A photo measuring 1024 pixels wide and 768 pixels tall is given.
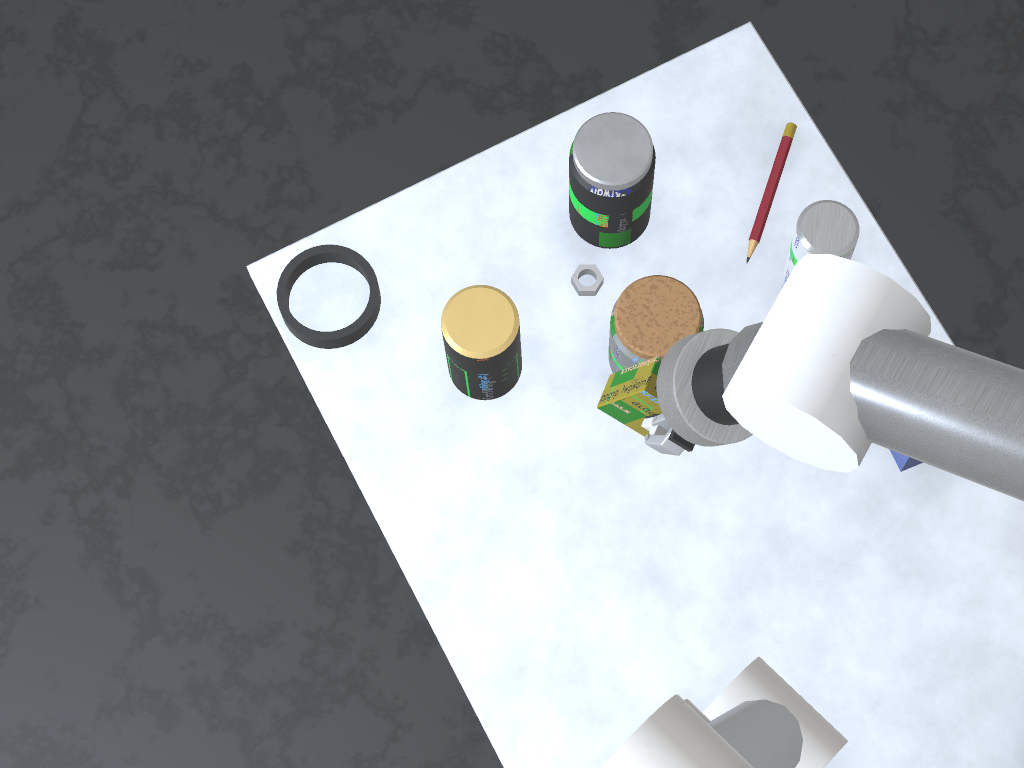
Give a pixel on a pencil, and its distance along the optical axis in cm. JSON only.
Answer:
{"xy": [771, 188], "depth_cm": 184.6}

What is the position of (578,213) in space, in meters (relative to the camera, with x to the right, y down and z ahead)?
(0.059, -0.151, 1.794)

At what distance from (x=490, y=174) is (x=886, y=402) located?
71.0 centimetres

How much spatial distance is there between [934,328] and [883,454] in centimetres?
12.8

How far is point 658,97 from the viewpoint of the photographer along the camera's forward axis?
1889 mm

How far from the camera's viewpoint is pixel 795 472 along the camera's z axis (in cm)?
177.1

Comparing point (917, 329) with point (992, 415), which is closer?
point (992, 415)

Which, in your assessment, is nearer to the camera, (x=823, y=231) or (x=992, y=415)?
(x=992, y=415)

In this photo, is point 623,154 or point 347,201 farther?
point 347,201

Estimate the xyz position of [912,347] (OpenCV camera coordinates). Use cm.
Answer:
(24.7, -2.2, 124.4)

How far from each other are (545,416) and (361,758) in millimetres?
958

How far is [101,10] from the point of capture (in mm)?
2959

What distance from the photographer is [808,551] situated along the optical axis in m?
1.749

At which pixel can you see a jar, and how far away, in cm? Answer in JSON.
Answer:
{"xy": [611, 180], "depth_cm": 170.8}

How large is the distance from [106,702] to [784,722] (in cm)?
139.5

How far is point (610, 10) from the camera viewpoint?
2938 mm

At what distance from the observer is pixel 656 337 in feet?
5.571

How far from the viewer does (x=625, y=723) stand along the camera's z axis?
67.17 inches

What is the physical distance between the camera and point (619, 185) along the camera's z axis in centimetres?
171.0
